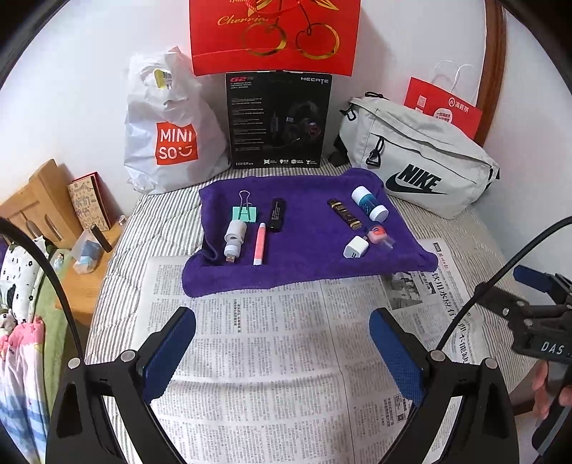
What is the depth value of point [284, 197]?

0.415 m.

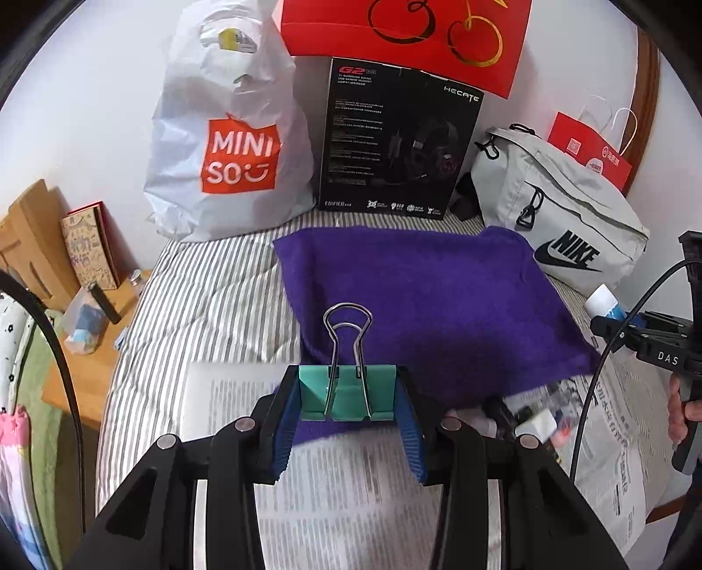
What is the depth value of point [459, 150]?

0.321 m.

